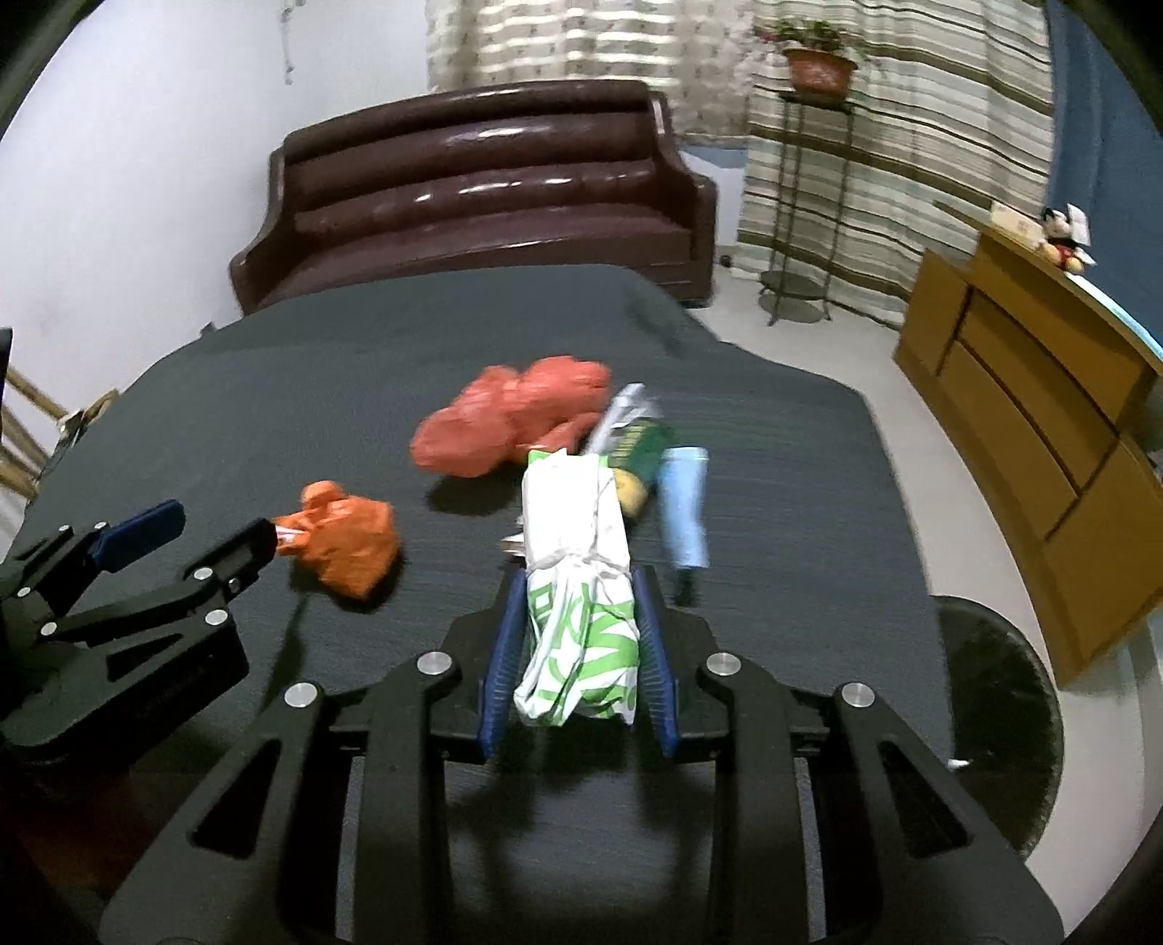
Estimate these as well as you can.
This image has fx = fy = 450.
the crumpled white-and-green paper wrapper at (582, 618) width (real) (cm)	2.6
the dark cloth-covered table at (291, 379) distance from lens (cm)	31.0
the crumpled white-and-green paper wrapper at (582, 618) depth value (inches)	3.9
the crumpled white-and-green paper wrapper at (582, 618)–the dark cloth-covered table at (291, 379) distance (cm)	33.9
